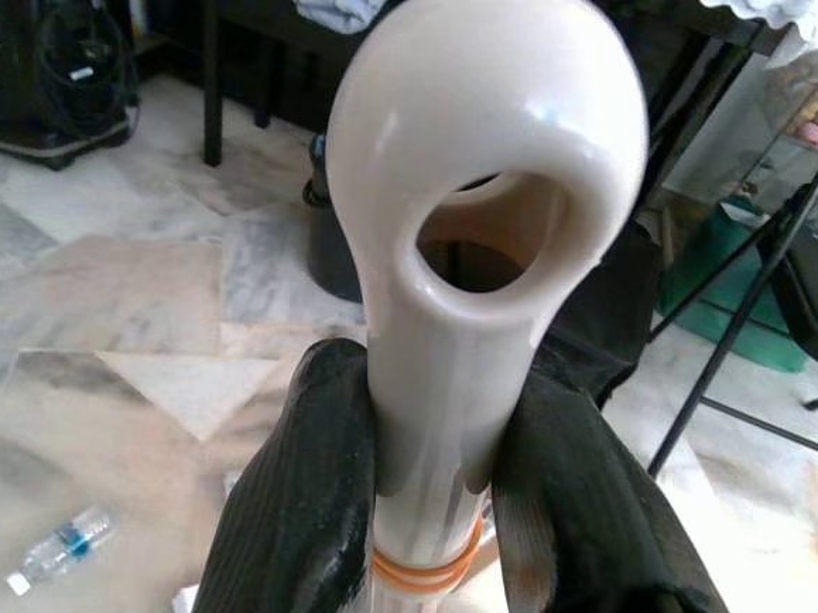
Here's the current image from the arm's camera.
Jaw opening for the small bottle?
Close to 44mm.
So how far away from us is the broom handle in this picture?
Close to 68mm.
